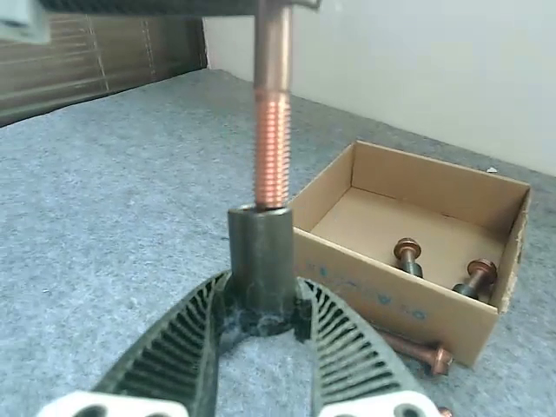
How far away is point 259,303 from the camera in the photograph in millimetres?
104

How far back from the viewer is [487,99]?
0.422 m

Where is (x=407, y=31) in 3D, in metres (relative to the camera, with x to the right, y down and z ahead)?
(0.137, -0.204, 0.452)

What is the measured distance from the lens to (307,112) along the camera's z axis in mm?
573

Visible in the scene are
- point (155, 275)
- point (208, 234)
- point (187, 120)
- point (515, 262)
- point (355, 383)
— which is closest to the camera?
point (355, 383)

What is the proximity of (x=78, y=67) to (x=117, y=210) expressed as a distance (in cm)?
36.8

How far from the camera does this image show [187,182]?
42.6cm

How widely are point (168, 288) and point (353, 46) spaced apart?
0.387 meters

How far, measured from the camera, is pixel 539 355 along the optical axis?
9.70 inches

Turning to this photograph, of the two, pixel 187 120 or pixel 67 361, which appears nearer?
pixel 67 361

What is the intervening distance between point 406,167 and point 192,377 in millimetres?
308

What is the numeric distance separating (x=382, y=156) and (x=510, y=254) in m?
0.135

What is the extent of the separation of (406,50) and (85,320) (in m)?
0.429

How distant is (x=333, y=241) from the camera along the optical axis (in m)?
0.334

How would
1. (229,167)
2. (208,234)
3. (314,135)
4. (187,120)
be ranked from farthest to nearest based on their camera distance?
1. (187,120)
2. (314,135)
3. (229,167)
4. (208,234)

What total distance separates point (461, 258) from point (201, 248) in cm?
21.4

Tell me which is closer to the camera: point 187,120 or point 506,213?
point 506,213

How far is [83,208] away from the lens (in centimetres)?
38.9

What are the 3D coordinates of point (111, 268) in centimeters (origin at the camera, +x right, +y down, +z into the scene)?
(-14.3, 4.8, 31.9)

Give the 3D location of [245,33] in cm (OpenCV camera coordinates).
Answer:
(-7.1, -29.0, 64.8)

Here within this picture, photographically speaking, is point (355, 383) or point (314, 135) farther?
point (314, 135)

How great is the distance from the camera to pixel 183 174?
1.440 ft

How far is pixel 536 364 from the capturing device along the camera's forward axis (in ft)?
0.792
